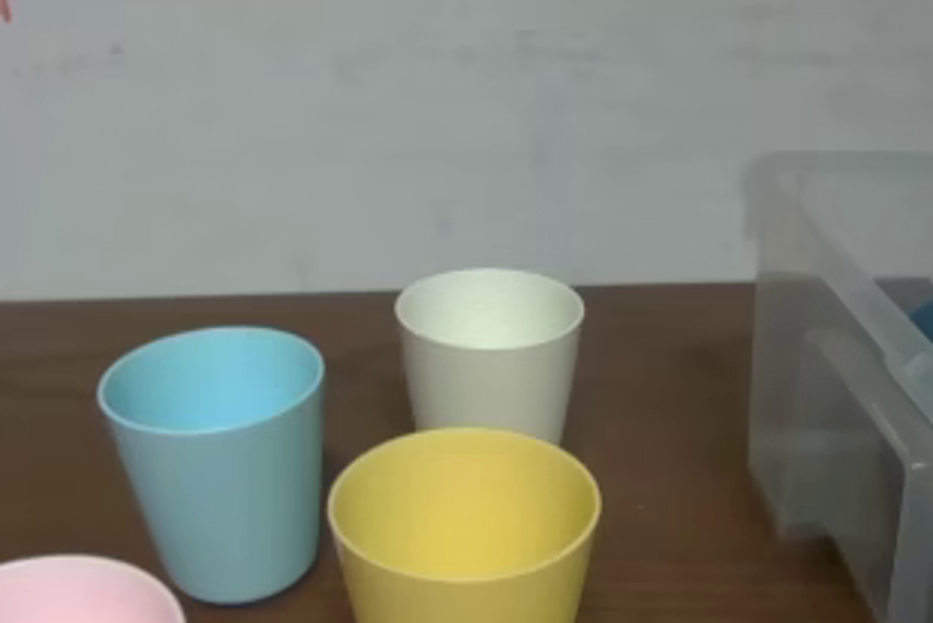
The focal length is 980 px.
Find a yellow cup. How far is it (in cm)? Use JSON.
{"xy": [461, 507], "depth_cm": 31.8}
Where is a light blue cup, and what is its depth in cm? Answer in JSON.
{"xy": [215, 395], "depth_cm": 36.5}
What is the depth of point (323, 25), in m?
0.518
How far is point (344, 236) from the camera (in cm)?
58.0
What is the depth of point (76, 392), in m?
0.492
